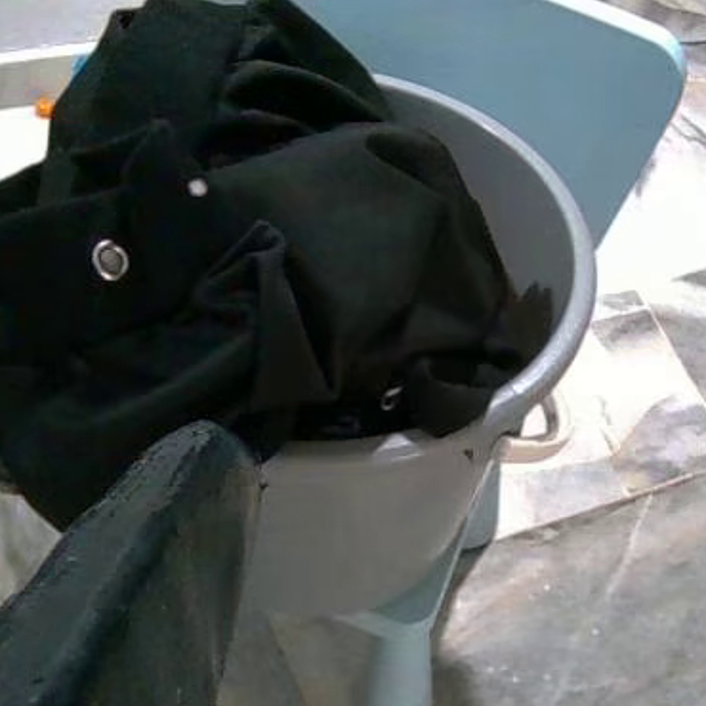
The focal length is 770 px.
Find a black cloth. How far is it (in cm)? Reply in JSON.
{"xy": [313, 279], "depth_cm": 29.8}
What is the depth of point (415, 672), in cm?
75.0
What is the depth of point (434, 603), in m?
0.66
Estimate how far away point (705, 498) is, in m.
1.08
